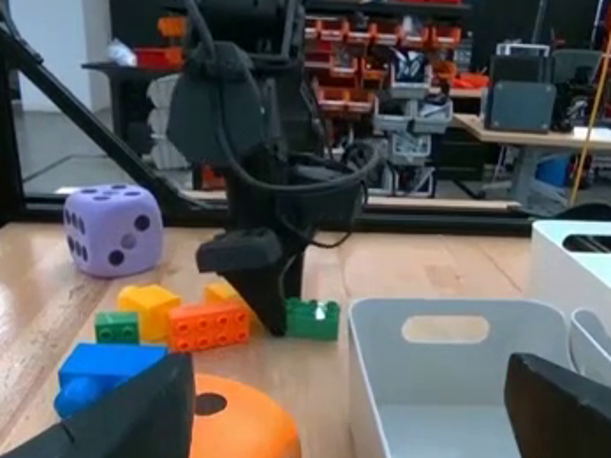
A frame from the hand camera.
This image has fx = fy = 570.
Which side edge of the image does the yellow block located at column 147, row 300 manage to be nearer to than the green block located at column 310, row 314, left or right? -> left
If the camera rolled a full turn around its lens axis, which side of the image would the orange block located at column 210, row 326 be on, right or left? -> left
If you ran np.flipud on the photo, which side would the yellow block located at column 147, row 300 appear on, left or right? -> left
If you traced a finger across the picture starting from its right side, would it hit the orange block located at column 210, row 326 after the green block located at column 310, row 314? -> yes
